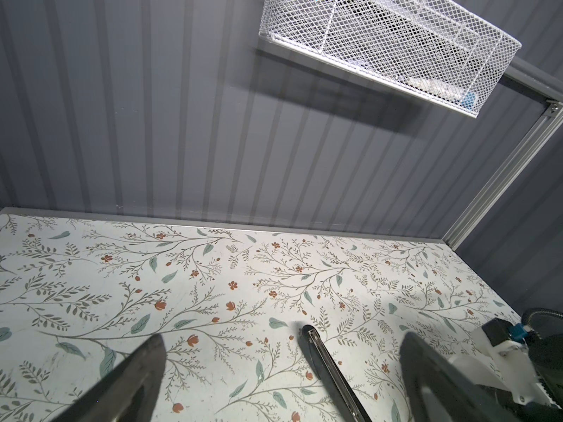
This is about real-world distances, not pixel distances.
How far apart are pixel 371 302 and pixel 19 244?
62.3cm

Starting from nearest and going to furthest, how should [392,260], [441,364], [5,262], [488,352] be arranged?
[441,364] → [488,352] → [5,262] → [392,260]

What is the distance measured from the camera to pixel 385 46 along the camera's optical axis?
1.064ft

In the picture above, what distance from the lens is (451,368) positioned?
2.90 inches

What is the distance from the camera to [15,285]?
0.328 meters

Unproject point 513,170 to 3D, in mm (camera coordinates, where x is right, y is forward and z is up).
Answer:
(670, 682, 111)

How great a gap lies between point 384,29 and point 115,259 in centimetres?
52.2

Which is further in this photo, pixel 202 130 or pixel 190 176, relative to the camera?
pixel 190 176

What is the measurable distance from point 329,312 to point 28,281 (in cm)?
46.8

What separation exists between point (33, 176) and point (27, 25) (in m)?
0.231

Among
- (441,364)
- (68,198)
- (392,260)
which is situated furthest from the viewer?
(392,260)

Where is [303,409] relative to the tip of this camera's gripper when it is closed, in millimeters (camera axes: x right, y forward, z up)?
(29, 216, -193)

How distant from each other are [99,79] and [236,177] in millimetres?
273

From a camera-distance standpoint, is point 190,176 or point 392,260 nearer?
point 190,176

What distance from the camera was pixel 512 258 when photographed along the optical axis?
2.224 ft

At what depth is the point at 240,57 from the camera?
0.400 metres

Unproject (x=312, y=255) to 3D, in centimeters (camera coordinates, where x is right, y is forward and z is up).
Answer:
(7.3, 55.1, -9.7)

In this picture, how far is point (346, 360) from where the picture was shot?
0.377 m

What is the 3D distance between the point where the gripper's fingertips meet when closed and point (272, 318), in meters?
0.328

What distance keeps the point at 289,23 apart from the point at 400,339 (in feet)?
1.666

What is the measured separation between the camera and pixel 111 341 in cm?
31.0

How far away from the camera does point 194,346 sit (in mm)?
332

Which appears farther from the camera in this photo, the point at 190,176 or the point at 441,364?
the point at 190,176

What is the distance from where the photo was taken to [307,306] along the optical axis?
43.7 cm

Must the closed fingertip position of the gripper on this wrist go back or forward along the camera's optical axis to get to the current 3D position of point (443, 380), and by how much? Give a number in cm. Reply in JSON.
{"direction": "back", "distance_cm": 2.4}

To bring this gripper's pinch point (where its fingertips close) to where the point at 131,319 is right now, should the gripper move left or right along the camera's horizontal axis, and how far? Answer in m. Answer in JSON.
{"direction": "left", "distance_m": 0.212}

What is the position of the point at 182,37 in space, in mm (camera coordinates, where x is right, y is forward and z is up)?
(-155, 369, 252)
